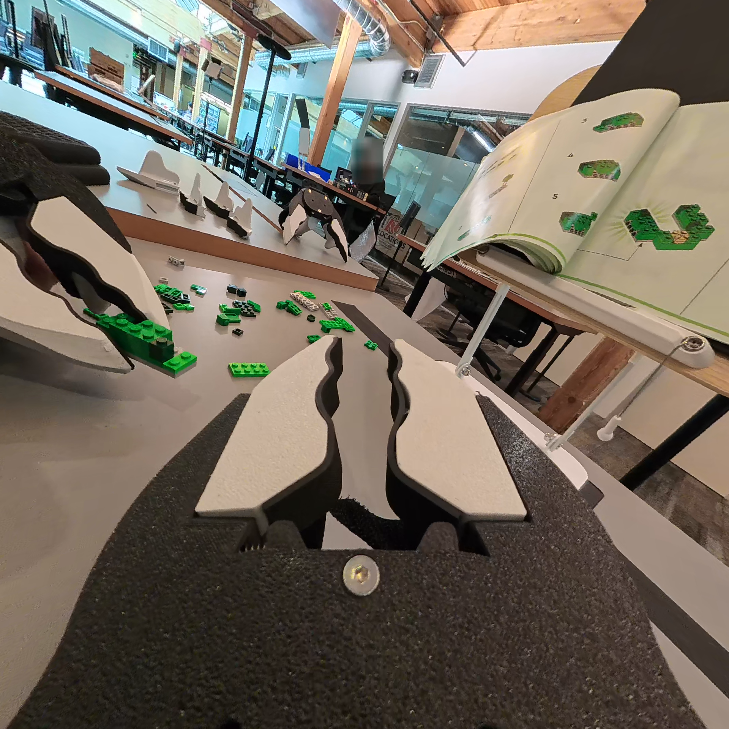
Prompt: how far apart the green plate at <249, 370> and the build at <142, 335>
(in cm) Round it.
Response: 10 cm

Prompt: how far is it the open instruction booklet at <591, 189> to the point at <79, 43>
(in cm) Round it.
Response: 718 cm

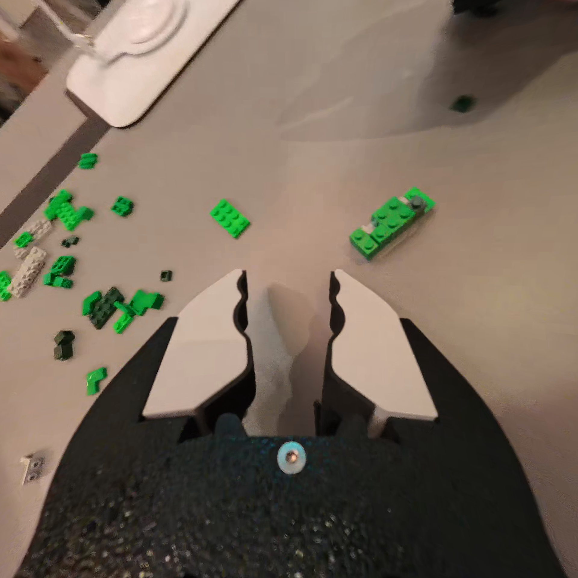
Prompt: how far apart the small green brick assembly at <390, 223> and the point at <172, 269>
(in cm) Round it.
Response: 16 cm

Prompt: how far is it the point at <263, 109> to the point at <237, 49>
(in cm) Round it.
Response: 8 cm

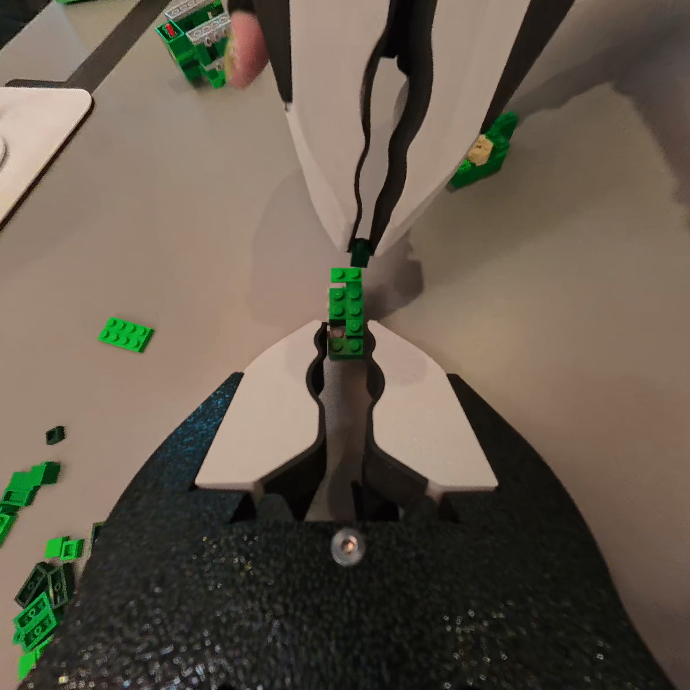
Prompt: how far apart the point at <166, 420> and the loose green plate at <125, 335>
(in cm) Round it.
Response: 6 cm

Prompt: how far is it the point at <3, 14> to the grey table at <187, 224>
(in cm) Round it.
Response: 346 cm

